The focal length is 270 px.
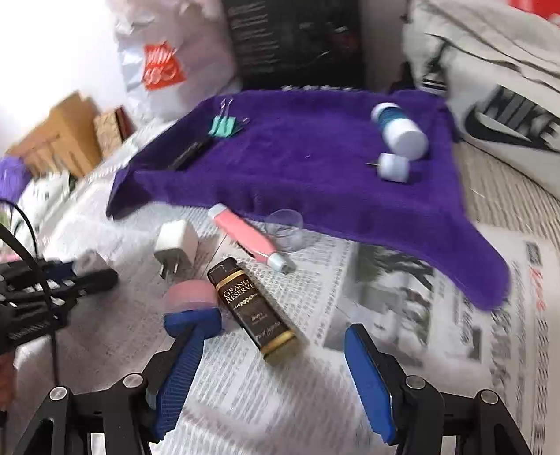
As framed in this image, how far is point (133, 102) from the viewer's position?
45.7cm

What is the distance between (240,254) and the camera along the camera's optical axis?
0.199 m

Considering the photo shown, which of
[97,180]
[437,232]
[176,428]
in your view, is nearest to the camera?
[176,428]

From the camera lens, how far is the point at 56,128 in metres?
0.689

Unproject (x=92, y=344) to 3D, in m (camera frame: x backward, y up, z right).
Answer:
(-0.158, -0.087, -0.146)

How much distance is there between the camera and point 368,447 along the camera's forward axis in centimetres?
9.3

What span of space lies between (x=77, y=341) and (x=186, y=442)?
0.132 meters

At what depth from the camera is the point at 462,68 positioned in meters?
0.204

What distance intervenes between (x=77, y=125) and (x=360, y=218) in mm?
955

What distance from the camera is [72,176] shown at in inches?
37.60

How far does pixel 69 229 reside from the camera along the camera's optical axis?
28.1 cm

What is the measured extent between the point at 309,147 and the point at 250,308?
19.1 cm

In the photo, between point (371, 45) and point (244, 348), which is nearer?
point (244, 348)

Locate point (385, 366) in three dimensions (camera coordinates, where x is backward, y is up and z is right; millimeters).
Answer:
(-77, -45, 36)

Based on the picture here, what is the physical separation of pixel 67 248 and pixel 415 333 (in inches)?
14.10

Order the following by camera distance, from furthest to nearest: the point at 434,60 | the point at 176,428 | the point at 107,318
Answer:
the point at 434,60 → the point at 107,318 → the point at 176,428

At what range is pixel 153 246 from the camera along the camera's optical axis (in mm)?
225

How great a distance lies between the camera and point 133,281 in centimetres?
20.0

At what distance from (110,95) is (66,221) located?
1.973 ft

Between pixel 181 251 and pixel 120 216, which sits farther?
pixel 120 216

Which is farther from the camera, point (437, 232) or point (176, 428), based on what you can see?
point (437, 232)

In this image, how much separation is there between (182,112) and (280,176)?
0.301 meters

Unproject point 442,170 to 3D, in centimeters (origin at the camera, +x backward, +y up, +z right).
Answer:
(-18.5, 4.8, 12.8)
